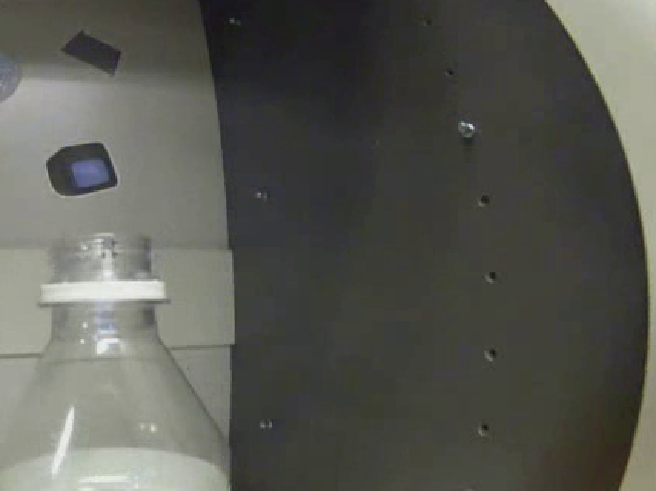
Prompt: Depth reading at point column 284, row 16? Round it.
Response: 29 centimetres

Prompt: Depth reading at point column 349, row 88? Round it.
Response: 25 centimetres

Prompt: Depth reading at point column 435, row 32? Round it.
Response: 20 centimetres

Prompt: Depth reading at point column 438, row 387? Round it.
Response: 20 centimetres

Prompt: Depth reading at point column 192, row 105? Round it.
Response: 37 centimetres

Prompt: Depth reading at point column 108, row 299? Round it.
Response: 10 centimetres

